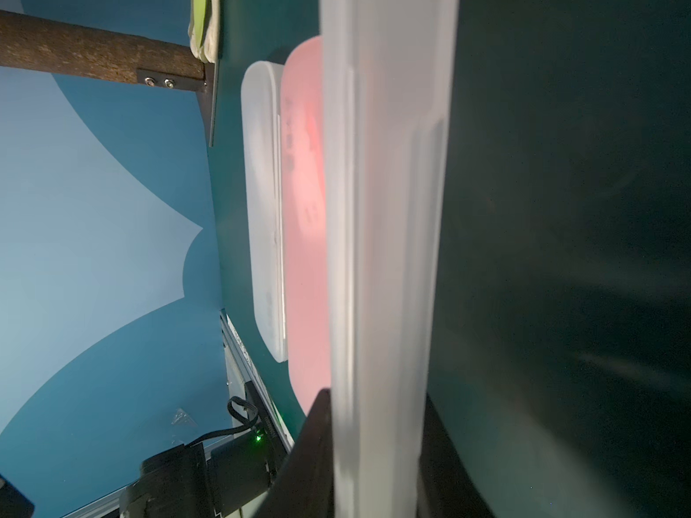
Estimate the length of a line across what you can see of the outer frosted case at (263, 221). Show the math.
Physical span ≈ 20.4 cm
Edge pixels: (261, 61), (265, 345)
Span in pixels = √((265 − 261)² + (345 − 61)²) = 284 px
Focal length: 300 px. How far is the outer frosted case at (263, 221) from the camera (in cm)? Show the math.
Distance from the camera = focal length × physical span ÷ span in pixels = 300 × 20.4 ÷ 284 = 21.5 cm
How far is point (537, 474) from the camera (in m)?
0.09
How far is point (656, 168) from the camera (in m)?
0.06
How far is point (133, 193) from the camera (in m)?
0.47
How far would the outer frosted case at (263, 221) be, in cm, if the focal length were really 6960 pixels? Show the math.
Distance from the camera = focal length × physical span ÷ span in pixels = 6960 × 20.4 ÷ 284 = 499.9 cm
